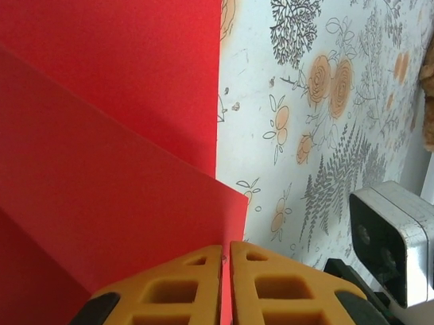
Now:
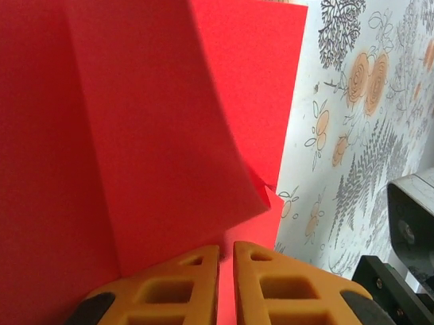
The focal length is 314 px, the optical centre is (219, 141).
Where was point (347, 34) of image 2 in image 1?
[303, 35]
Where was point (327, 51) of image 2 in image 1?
[281, 48]
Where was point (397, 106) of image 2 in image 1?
[368, 114]
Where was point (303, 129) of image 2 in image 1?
[260, 121]
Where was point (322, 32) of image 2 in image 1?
[274, 29]
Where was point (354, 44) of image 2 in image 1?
[311, 46]
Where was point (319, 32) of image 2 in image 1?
[271, 28]
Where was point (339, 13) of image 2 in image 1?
[291, 14]
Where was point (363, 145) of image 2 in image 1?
[332, 148]
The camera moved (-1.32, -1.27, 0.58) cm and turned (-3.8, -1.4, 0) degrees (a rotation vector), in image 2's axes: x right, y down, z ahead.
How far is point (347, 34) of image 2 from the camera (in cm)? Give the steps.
Same point in image 1: (303, 35)
Lens distortion: small
With the camera's turn undone = (303, 35) rotated by (3.8, 1.4, 0) degrees = (314, 10)
Disparity in x = 314 - 347 = -33 px
Pixels from centre = 314 - 219 = 95 px
Depth = (focal length · move right - pixels from centre · move ahead) / disparity = (314 · (-1.32) - 95 · 0.58) / (-33) = (-414.48 - 55.1) / (-33) = -469.58 / (-33) = 14.2 cm
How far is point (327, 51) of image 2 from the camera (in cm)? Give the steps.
Same point in image 1: (281, 48)
Lens distortion: small
With the camera's turn undone = (281, 48) rotated by (3.8, 1.4, 0) degrees = (290, 24)
Disparity in x = 290 - 327 = -37 px
Pixels from centre = 290 - 219 = 71 px
Depth = (focal length · move right - pixels from centre · move ahead) / disparity = (314 · (-1.32) - 71 · 0.58) / (-37) = (-414.48 - 41.18) / (-37) = -455.66 / (-37) = 12.3 cm
